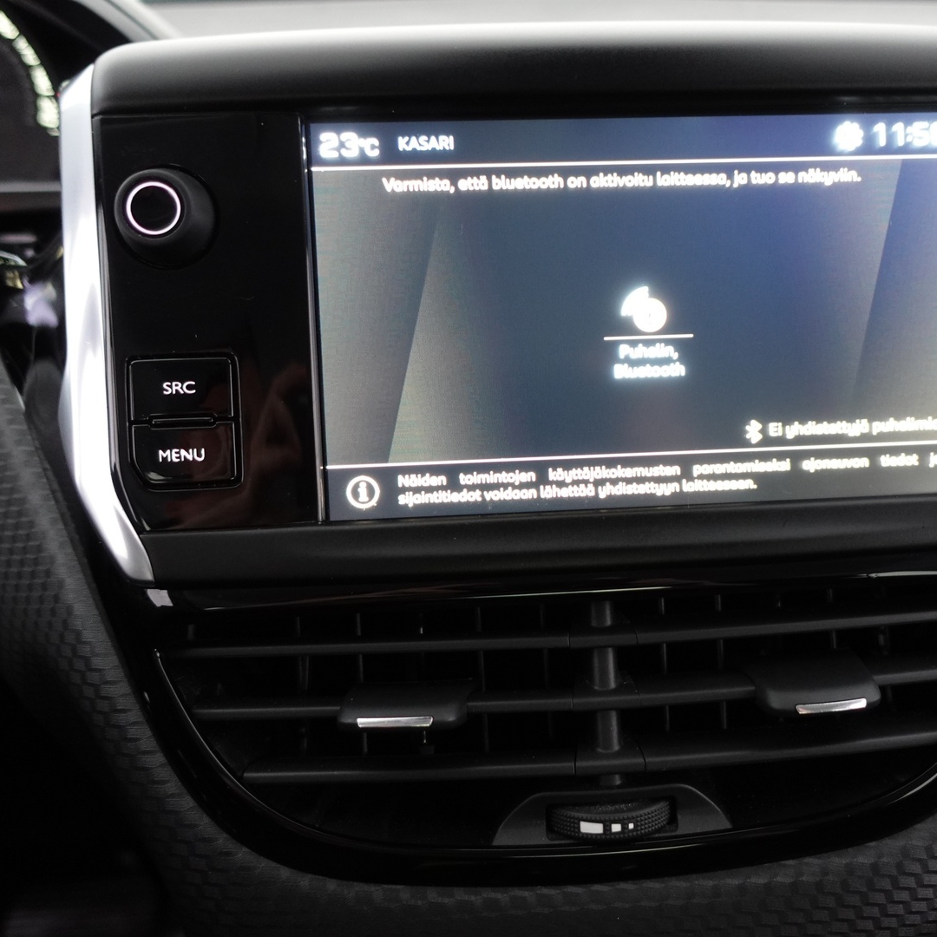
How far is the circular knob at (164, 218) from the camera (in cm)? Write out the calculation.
Opposite edges: (114, 216), (214, 216)
Actual size ≈ 2.2 cm
Size in pixels = 214 - 114 = 100 px
Focal length ≈ 940 px
Distance = focal length × actual size / size in pixels = 940 × 2.2 / 100 = 20.7 cm
